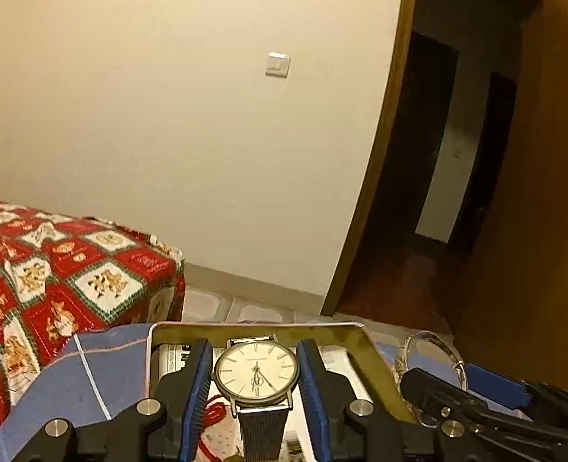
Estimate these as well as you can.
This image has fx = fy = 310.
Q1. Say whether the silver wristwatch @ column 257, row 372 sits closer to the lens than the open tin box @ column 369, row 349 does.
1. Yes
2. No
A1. 1

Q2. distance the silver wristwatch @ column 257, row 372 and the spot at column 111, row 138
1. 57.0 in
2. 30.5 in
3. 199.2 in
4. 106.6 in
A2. 1

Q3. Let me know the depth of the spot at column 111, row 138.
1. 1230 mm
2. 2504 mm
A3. 1

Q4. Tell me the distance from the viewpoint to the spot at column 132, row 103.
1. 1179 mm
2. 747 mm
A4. 1

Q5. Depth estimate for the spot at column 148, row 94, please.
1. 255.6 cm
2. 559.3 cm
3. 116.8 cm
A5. 3

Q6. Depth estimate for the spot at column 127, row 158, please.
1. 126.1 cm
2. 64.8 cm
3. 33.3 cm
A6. 1

